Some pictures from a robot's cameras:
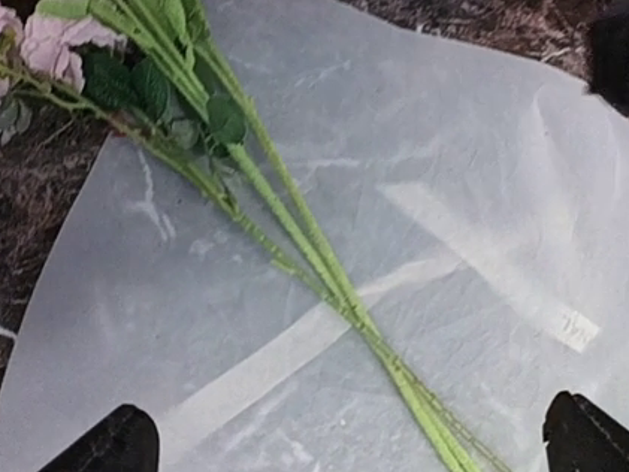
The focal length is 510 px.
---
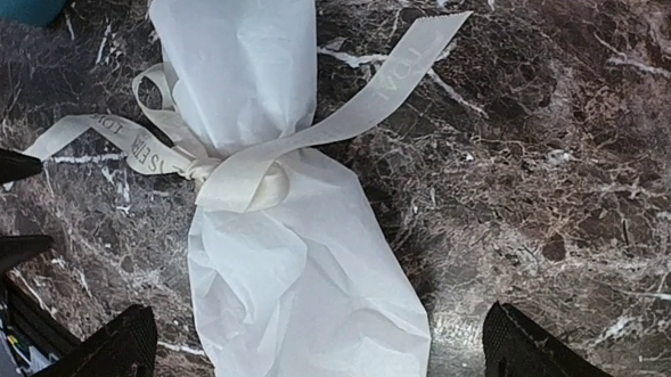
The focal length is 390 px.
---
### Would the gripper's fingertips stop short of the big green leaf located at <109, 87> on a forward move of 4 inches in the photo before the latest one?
Yes.

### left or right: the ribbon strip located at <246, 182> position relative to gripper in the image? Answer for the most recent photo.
left

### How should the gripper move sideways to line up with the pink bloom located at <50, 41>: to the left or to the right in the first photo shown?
left

